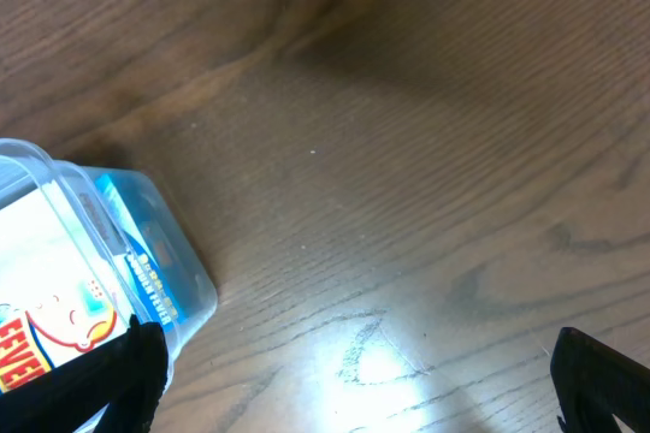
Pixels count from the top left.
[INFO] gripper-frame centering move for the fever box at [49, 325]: 18.9 centimeters to the left / 8.8 centimeters down
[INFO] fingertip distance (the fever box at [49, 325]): 23.7 centimeters
